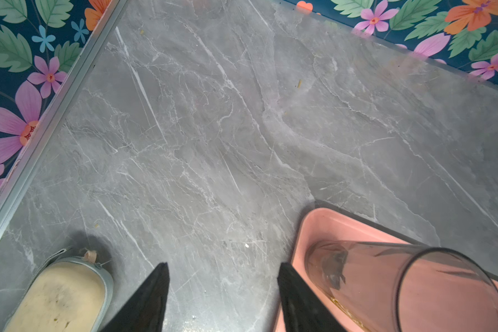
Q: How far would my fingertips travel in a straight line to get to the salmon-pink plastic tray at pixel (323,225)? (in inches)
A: 8.7
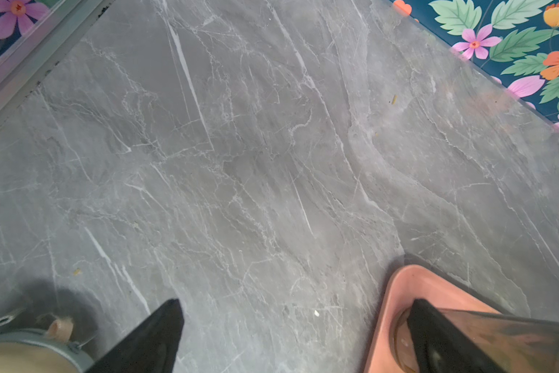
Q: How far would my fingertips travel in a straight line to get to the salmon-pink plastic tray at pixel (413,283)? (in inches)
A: 8.5
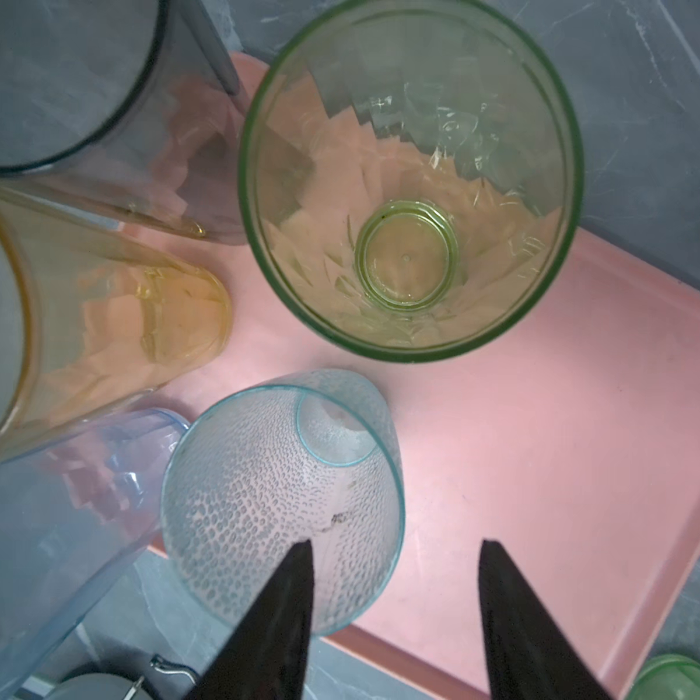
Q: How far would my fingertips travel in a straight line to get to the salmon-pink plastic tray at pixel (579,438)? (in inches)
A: 7.2
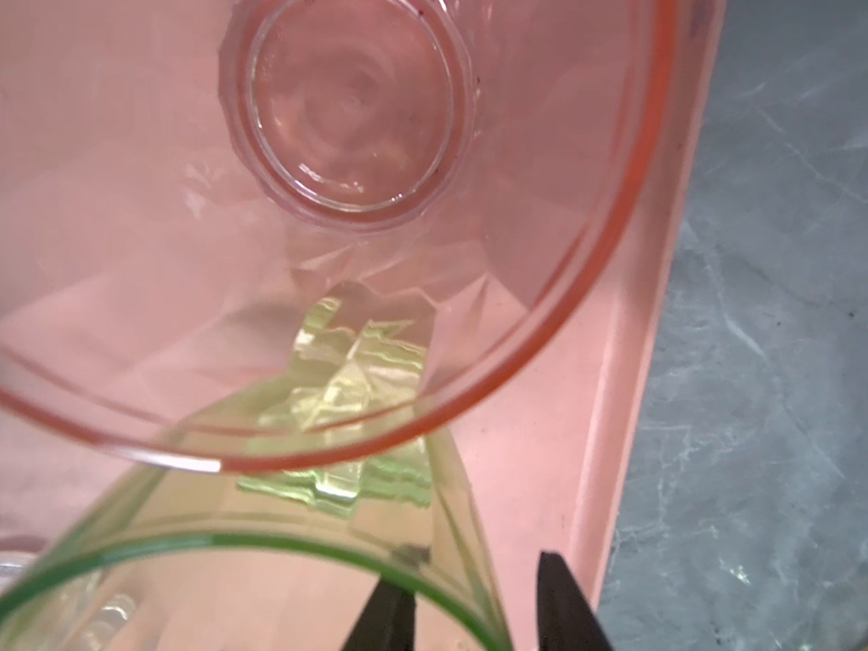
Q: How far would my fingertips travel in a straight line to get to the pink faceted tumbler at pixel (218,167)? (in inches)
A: 4.5
